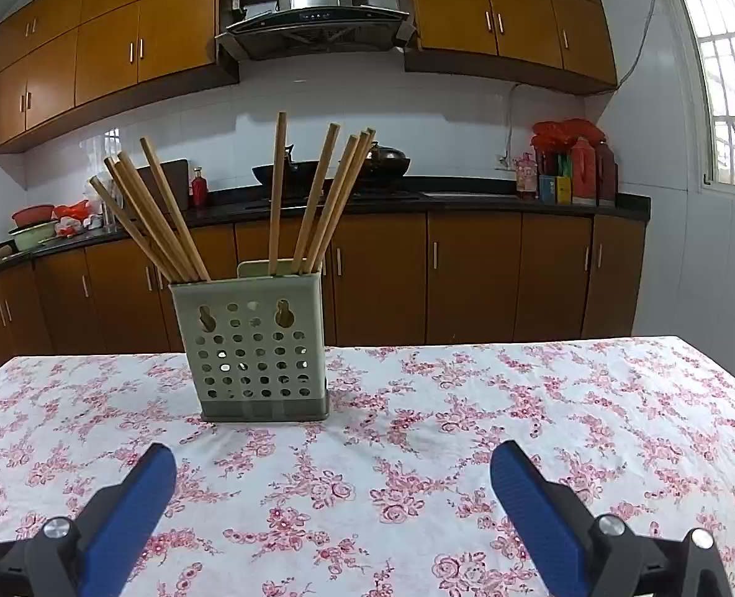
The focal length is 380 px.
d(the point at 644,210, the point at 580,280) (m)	0.57
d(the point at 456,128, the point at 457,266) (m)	0.90
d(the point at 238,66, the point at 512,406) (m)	2.09
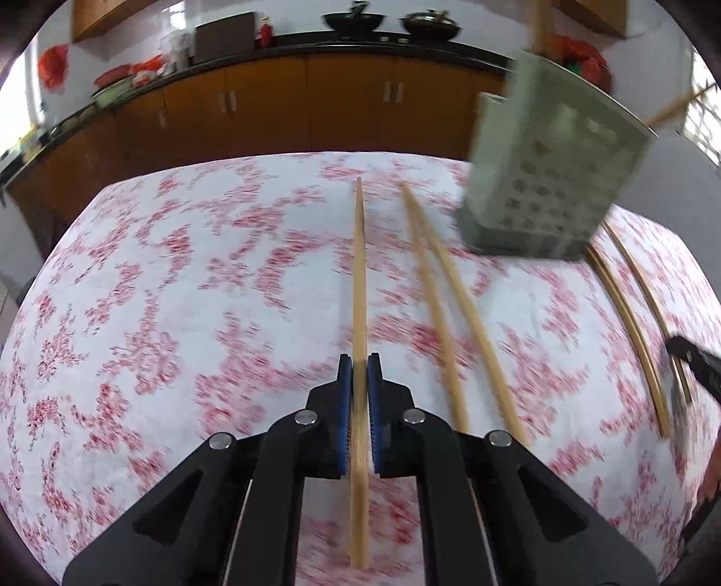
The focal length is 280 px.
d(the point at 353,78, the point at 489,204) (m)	1.18
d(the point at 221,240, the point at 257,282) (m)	0.06
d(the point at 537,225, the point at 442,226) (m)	0.08
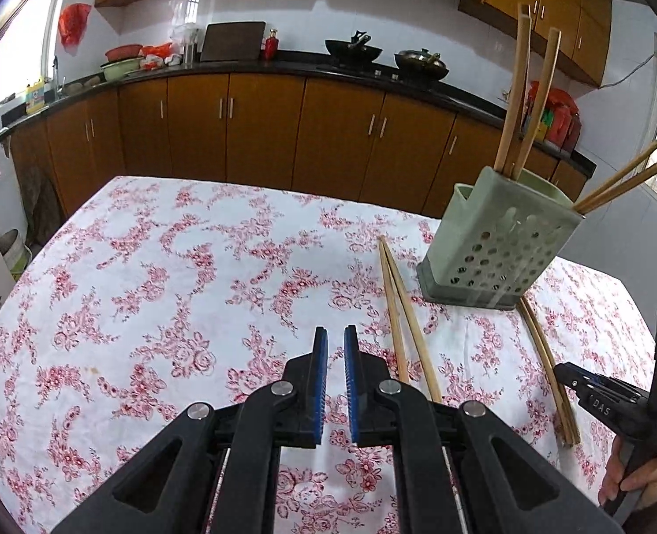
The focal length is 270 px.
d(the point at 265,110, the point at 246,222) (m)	1.14
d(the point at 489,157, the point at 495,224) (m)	1.41
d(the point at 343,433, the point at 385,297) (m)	0.13
